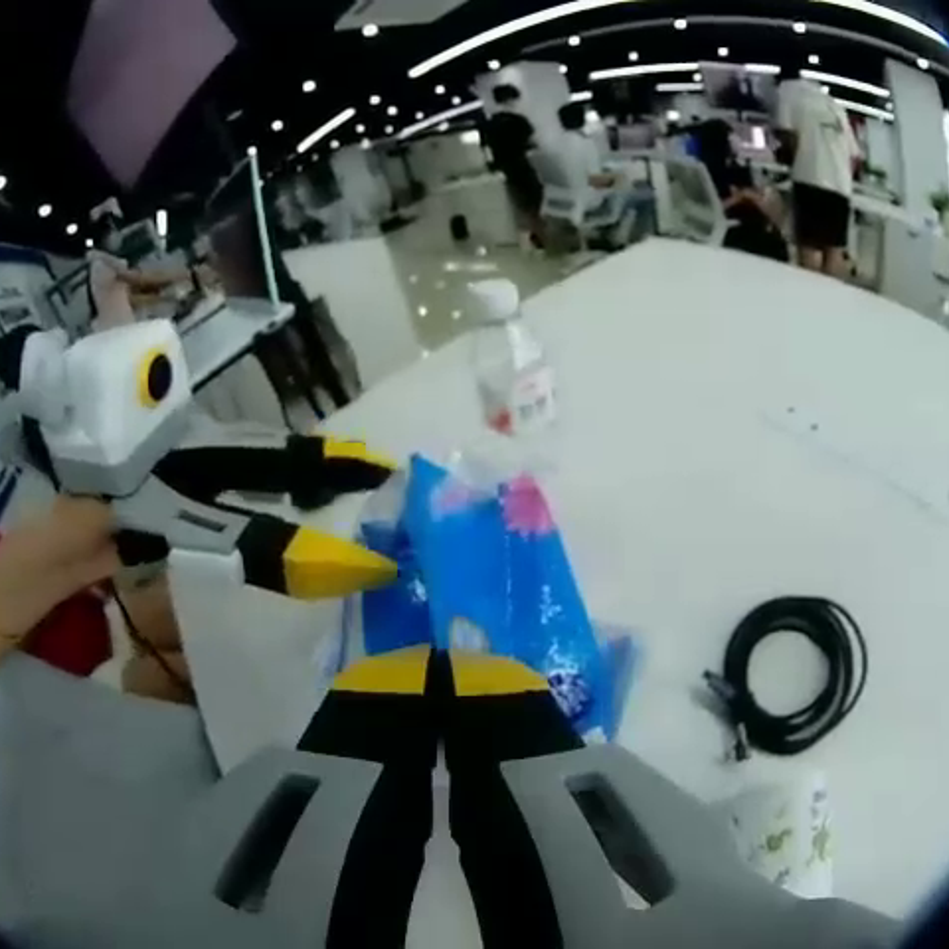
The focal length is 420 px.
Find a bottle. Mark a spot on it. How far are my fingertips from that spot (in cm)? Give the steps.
Where the fingertips would meet: pixel (472, 637), depth ≈ 12.8 cm
Bottle: pixel (515, 376), depth ≈ 28.8 cm
Forward = object depth − fingertip depth = 28.8 − 12.8 = 16.0 cm
Right of the fingertips ≈ 4.3 cm
Down from the fingertips ≈ -11.9 cm
Straight-line distance = √(forward² + right² + down²) = √(16.0² + 4.3² + (-11.9)²) = 20.4 cm
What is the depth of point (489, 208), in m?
3.800
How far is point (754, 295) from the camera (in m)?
0.511
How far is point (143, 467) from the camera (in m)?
0.145
